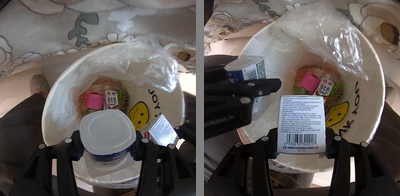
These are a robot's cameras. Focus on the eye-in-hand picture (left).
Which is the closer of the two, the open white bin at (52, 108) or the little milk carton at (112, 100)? The open white bin
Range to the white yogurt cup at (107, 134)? 6.9cm
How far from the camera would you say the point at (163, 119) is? 10.7cm
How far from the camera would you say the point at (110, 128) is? 7.3cm
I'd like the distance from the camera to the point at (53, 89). 9.5cm
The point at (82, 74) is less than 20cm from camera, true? Yes
